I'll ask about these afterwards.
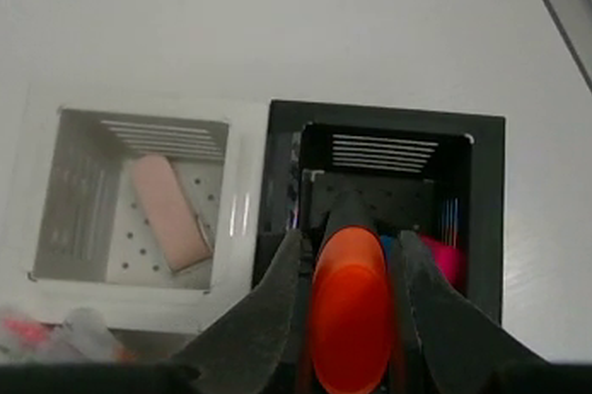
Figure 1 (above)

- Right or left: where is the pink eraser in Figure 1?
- Left.
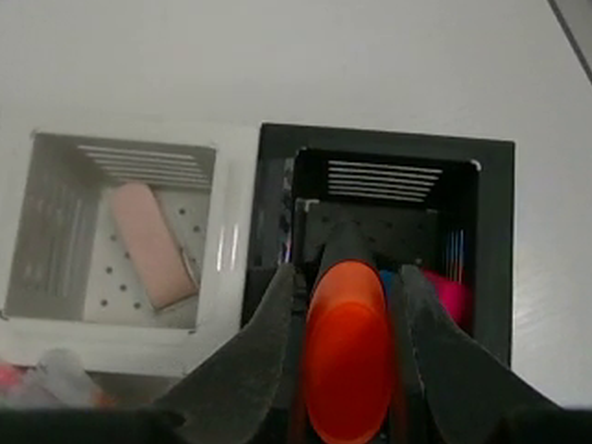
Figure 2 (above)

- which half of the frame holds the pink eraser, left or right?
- Left.
